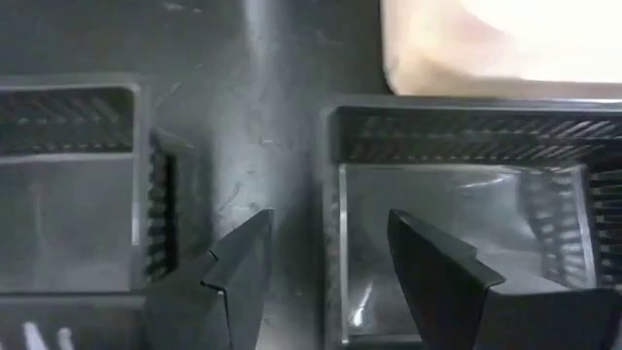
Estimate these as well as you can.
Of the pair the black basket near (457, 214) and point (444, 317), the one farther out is the black basket near (457, 214).
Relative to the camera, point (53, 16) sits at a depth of 17.3 cm.
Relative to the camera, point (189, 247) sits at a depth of 15.5 cm.
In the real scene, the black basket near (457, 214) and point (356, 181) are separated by 5.5 cm, point to point.
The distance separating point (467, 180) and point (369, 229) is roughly 5.9 cm.
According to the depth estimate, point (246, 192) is 16.1 cm from the camera.
